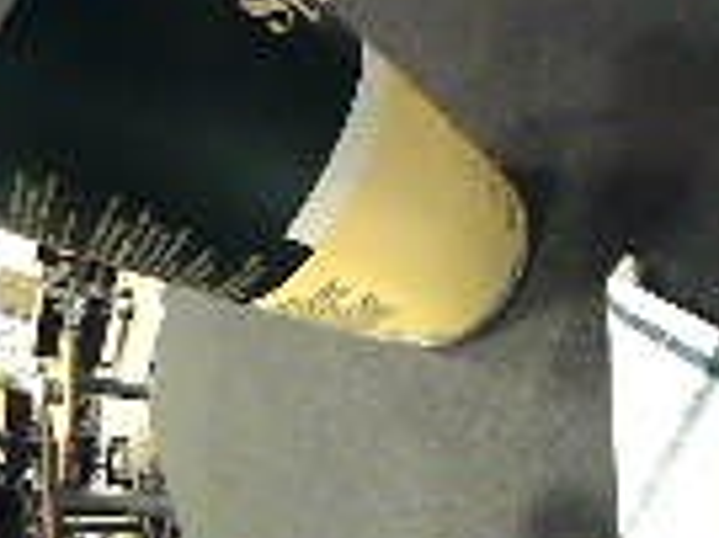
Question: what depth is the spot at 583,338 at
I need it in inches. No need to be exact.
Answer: Estimated at 4 inches.

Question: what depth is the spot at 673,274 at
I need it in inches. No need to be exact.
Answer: Estimated at 4 inches.

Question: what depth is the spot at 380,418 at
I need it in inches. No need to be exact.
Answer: Estimated at 7 inches.

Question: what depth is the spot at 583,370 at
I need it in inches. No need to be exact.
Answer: Estimated at 4 inches.

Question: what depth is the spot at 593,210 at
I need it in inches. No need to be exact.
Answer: Estimated at 5 inches.

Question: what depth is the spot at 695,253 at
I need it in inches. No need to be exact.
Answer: Estimated at 4 inches.

